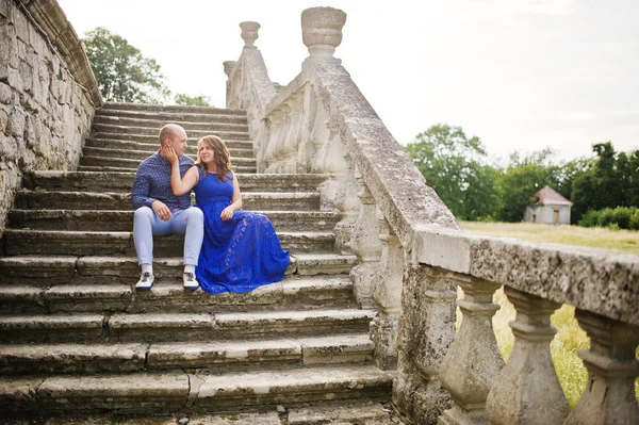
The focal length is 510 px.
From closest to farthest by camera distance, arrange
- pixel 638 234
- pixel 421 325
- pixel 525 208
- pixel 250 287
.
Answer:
1. pixel 421 325
2. pixel 250 287
3. pixel 638 234
4. pixel 525 208

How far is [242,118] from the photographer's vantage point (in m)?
8.89

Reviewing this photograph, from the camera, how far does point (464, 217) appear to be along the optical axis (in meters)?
44.8

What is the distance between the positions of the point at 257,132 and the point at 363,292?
4.70 meters

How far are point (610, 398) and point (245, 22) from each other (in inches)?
356

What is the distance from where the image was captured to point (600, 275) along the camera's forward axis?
1.52m

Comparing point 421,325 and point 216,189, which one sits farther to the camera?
point 216,189

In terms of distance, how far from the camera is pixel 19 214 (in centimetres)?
404

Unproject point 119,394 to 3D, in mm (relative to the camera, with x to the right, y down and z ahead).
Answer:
(-1100, 1003, 2836)

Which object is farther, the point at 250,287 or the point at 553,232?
the point at 553,232

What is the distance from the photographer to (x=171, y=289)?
3.50 m

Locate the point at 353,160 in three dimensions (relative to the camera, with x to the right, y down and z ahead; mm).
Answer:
(246, -382, 3773)

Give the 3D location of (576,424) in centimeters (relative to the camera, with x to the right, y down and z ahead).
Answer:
(80, 66, 161)

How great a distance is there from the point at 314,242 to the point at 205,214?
0.91 metres

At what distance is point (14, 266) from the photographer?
3557 millimetres

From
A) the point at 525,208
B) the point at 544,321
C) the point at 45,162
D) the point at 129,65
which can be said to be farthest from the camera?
the point at 525,208

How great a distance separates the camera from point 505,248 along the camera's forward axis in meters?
1.99

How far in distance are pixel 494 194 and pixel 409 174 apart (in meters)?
46.5

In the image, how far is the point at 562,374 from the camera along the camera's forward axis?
410cm

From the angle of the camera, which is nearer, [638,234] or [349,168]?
[349,168]

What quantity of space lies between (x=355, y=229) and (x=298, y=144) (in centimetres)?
205

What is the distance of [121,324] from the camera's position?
3.26 meters

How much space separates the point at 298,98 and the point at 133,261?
268cm
